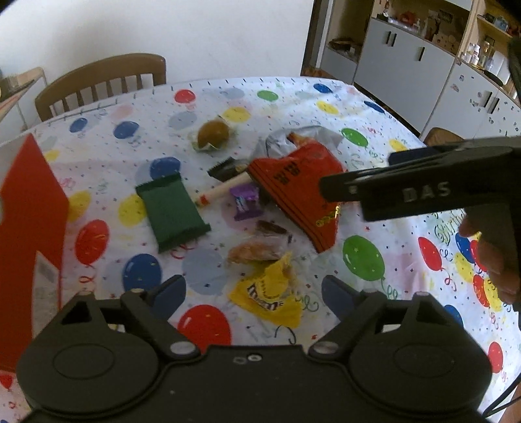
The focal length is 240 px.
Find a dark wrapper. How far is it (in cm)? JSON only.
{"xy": [225, 169], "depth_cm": 24.2}
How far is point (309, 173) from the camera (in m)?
0.200
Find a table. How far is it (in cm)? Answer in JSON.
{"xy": [326, 98], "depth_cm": 43.5}
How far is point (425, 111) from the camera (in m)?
1.486
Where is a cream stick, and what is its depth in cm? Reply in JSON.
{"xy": [221, 192], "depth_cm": 23.5}
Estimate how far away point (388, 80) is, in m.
1.702
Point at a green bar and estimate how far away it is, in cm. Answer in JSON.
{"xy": [173, 211], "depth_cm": 22.7}
